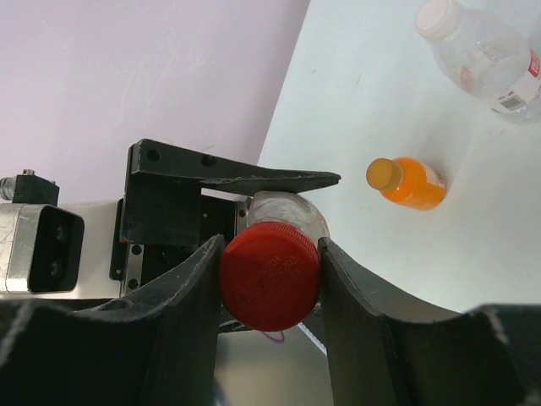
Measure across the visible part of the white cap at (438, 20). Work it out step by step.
Real size ≈ 3.4 cm
Edge pixels: (416, 20), (461, 20)
Apparent size = 461 - 416 = 45 px
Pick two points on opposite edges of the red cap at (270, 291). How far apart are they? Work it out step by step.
Real size ≈ 4.1 cm
Edge pixels: (270, 222), (270, 331)
Apparent size = 331 - 222 = 109 px
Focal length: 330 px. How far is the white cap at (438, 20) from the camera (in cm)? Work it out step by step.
Distance = focal length · real size / apparent size = 330 · 3.4 / 45 = 24.9 cm
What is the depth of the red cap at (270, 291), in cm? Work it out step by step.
Distance = focal length · real size / apparent size = 330 · 4.1 / 109 = 12.4 cm
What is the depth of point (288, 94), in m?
0.793
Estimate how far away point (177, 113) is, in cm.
76.6
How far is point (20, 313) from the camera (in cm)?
3.4
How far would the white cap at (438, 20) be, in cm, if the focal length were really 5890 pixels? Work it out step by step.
Distance = focal length · real size / apparent size = 5890 · 3.4 / 45 = 445.0 cm
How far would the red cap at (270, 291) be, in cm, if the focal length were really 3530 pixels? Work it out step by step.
Distance = focal length · real size / apparent size = 3530 · 4.1 / 109 = 132.8 cm
